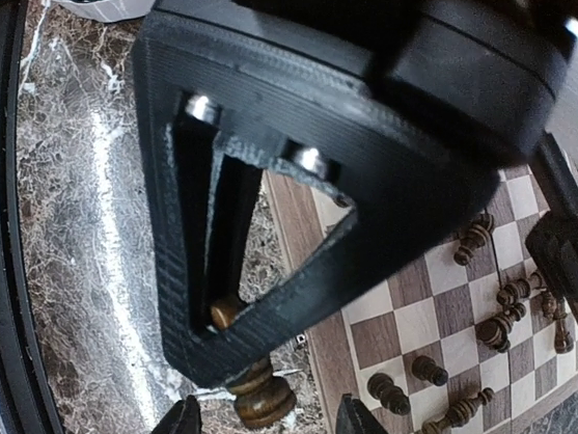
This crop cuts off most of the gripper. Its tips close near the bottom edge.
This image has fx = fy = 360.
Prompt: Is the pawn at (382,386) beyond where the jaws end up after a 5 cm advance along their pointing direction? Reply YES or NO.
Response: YES

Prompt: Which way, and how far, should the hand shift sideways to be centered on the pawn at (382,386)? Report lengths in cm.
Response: 6.8 cm right

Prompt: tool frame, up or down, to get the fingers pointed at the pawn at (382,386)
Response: down

